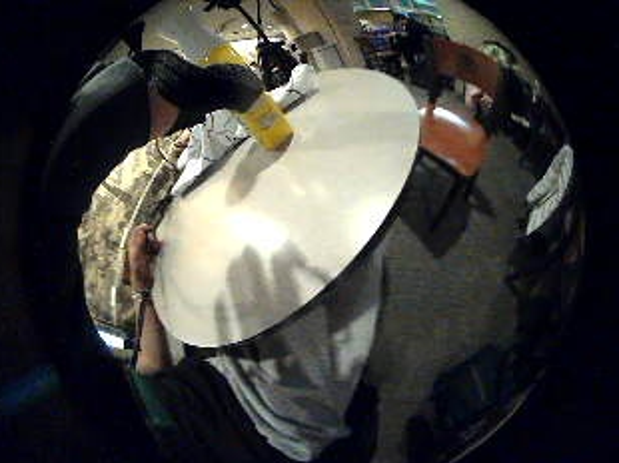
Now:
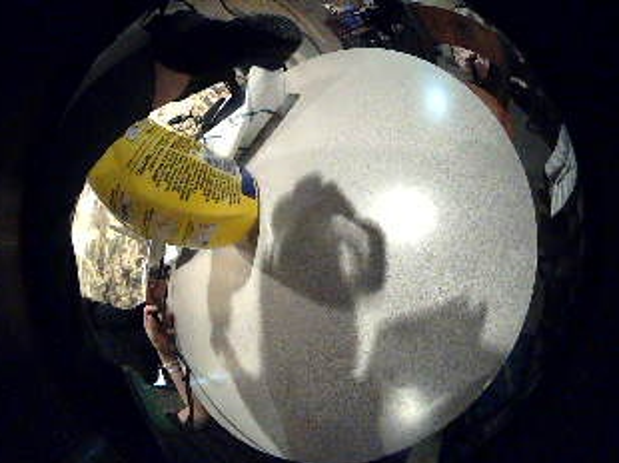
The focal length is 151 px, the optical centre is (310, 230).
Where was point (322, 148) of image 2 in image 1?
[327, 110]
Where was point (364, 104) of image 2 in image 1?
[353, 96]
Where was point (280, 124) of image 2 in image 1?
[302, 104]
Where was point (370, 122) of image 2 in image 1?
[352, 102]
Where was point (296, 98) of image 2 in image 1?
[316, 92]
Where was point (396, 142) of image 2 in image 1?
[361, 107]
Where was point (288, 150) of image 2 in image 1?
[308, 111]
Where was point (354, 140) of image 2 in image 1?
[343, 107]
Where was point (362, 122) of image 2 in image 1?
[349, 102]
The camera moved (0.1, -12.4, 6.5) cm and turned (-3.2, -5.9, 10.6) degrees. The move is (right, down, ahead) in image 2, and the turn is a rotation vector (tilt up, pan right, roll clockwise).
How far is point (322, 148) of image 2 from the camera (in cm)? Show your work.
Same point in image 1: (327, 110)
Lens distortion: too large to triangulate
Estimated depth ≈ 9.6 cm
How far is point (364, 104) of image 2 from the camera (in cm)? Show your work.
Same point in image 1: (353, 96)
Lens distortion: too large to triangulate
Estimated depth ≈ 8.6 cm
